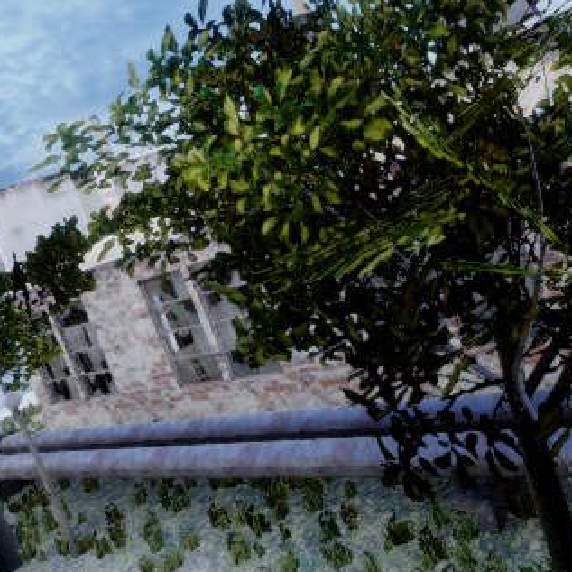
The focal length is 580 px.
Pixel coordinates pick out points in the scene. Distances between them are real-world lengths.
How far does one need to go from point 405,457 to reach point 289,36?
3.08 metres

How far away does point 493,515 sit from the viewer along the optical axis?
828 cm

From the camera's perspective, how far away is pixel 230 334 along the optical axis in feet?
52.6

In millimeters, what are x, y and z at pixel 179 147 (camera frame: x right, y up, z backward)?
(-860, 1151, -4591)

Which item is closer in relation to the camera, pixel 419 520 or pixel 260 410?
pixel 419 520

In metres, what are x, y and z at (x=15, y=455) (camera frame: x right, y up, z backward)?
(-6.85, -4.12, -15.86)

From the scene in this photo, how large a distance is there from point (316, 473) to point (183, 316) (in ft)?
56.3

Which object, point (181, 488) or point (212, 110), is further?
point (181, 488)

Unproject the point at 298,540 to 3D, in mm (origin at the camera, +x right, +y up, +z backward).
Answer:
(227, -3945, -10046)

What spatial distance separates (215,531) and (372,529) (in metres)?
3.20

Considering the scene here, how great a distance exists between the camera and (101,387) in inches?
876

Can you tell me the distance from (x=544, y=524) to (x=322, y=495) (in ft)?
18.2

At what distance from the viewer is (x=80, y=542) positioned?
40.7ft

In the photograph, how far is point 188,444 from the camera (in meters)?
13.1

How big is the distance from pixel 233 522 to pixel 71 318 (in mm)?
12959

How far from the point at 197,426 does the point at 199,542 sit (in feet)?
7.92

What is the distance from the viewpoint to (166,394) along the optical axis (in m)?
16.8

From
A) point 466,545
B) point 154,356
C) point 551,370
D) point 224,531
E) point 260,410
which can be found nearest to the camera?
point 551,370

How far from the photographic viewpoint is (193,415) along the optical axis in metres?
16.4

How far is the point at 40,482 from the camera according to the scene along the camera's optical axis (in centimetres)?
1726

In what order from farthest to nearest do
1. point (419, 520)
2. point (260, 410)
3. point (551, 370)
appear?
1. point (260, 410)
2. point (419, 520)
3. point (551, 370)

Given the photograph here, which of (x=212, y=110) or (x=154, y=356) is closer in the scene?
(x=212, y=110)

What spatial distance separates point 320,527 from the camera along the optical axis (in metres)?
10.1
